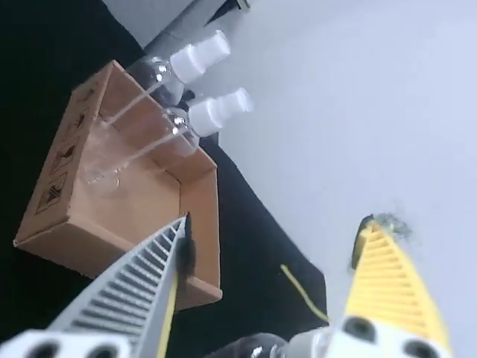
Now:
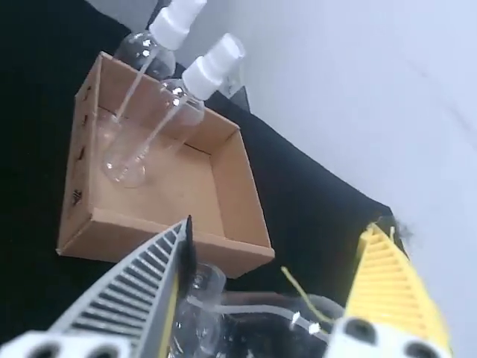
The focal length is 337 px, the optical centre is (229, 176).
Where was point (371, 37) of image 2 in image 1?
[342, 116]
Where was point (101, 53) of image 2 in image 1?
[113, 61]
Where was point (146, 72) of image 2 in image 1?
[151, 94]
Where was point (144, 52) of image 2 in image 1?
[157, 76]
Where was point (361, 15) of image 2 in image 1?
[339, 94]
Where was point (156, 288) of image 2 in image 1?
moved
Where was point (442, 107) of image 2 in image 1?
[388, 195]
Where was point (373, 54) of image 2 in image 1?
[341, 131]
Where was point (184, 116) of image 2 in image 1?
[176, 146]
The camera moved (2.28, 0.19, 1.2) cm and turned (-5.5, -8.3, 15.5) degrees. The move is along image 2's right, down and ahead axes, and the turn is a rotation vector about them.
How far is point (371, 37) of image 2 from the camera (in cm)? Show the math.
In image 1: (342, 116)
Lens distortion: small
With the camera's turn undone = (342, 116) rotated by (5.5, 8.3, -15.5) degrees = (376, 40)
Shift in x = 376 - 371 = 5 px, too small to triangulate
Depth by eye ≈ 106.3 cm
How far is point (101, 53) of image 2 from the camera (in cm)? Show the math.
In image 1: (113, 61)
Lens distortion: small
With the camera's turn undone = (113, 61) rotated by (5.5, 8.3, -15.5) degrees = (132, 59)
Shift in x = 132 - 101 = 31 px
Pixels from centre = 132 - 229 = -97 px
Depth = (focal length × move right - pixels from centre × move ahead) / shift = (337 × 2.28 - (-97) × 1.2) / 31 = (768.36 - (-116.4)) / 31 = 884.76 / 31 = 28.5 cm
